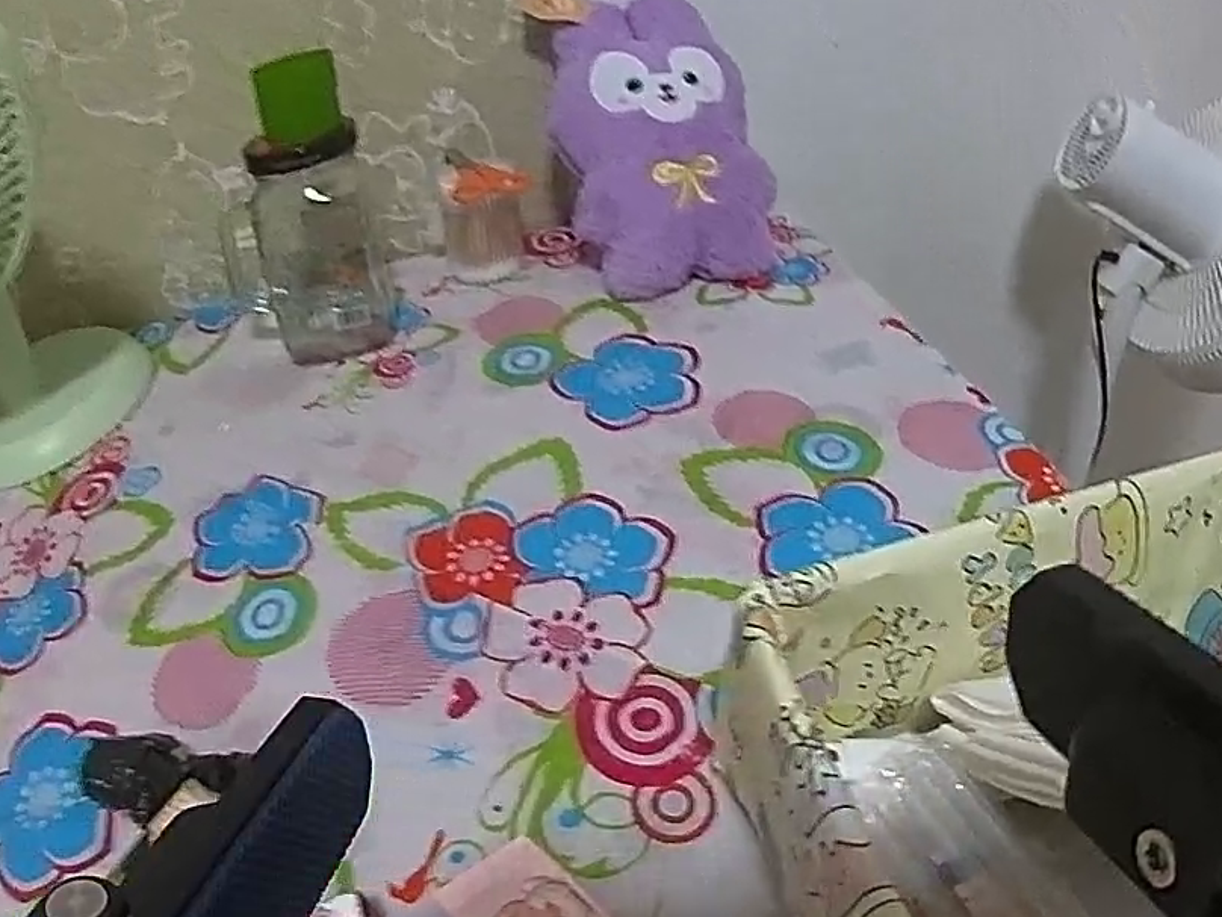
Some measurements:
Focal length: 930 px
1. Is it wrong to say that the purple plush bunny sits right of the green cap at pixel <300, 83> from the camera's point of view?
no
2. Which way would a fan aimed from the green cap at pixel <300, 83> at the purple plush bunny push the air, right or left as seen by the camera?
right
